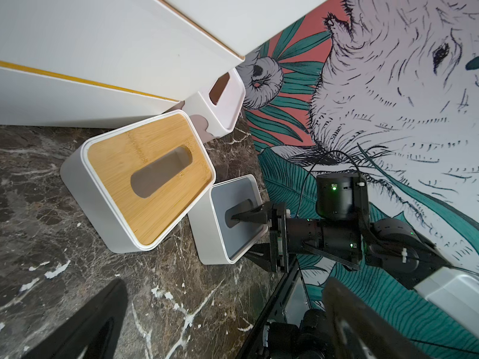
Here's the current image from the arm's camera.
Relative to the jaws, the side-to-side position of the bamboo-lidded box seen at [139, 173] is 9.5 cm left.
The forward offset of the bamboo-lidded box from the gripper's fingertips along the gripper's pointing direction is 14.2 cm.
